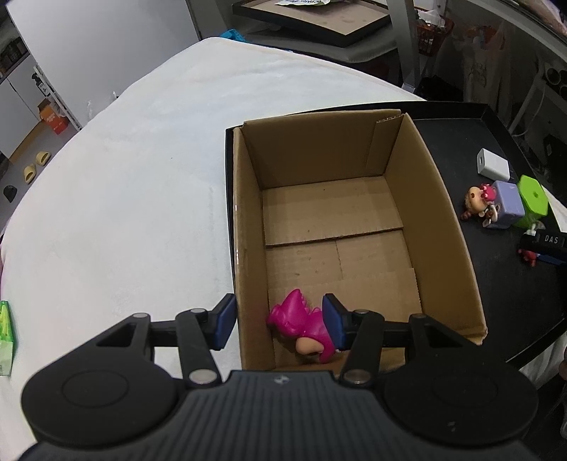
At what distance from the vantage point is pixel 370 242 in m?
0.244

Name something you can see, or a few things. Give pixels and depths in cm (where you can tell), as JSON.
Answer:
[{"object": "green packet", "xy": [5, 340]}, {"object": "pink toy", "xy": [298, 323], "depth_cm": 19.2}, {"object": "white fluffy cover", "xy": [124, 199], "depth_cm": 32.2}, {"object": "cardboard box", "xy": [443, 199], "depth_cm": 16.3}]

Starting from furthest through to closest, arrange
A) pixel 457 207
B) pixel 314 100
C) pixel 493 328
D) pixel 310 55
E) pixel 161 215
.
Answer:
1. pixel 310 55
2. pixel 314 100
3. pixel 161 215
4. pixel 457 207
5. pixel 493 328

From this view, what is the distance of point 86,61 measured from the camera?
0.835 m

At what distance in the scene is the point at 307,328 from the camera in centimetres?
19.0

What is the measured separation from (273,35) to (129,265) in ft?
2.137

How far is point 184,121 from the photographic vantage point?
14.84 inches

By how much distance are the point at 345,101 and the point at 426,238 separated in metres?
0.252

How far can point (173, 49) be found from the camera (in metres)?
1.181

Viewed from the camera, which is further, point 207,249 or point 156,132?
point 156,132

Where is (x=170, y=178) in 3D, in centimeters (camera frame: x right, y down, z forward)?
(-14.6, -7.7, 32.4)

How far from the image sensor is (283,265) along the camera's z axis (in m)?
0.246

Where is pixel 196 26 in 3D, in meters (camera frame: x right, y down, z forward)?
(-0.513, -1.290, 1.175)

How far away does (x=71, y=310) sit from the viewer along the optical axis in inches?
10.17

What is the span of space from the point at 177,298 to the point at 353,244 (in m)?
0.183

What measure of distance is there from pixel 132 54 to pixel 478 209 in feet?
5.279

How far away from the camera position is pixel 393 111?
19.3 cm

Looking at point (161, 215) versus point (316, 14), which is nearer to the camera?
point (161, 215)
